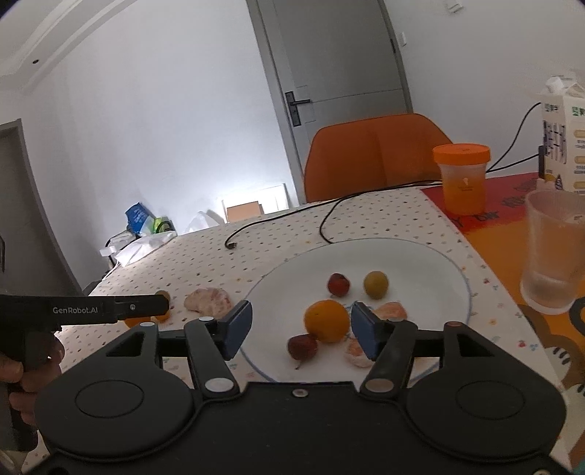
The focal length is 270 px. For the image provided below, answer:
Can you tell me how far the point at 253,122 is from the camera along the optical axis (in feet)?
5.356

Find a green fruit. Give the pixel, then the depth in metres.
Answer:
(376, 284), 0.255 metres

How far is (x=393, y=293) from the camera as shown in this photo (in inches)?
10.18

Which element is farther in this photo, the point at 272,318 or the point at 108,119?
the point at 108,119

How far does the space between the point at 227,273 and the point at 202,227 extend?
55.87 inches

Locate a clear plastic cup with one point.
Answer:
(554,252)

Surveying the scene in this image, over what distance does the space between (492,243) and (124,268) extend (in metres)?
0.711

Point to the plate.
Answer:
[421, 263]

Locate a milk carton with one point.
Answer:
[563,139]

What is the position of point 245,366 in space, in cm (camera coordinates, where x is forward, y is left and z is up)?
(22.8, 5.1, -11.4)

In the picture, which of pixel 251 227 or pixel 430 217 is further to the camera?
pixel 251 227

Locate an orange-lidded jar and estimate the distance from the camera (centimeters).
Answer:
[461,177], 36.1 centimeters

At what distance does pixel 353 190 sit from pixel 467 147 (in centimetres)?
40.8

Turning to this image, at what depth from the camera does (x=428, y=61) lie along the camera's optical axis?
3.508ft

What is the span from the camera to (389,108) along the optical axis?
154.8cm

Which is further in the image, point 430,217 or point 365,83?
point 365,83

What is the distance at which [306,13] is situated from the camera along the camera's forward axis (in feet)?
4.245

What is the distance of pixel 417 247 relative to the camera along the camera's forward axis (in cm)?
26.9

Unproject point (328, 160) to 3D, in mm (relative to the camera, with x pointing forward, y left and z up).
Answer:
(745, -79, 230)

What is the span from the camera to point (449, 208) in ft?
1.335

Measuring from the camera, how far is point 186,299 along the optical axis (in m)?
0.337

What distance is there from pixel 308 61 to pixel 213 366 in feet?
5.926
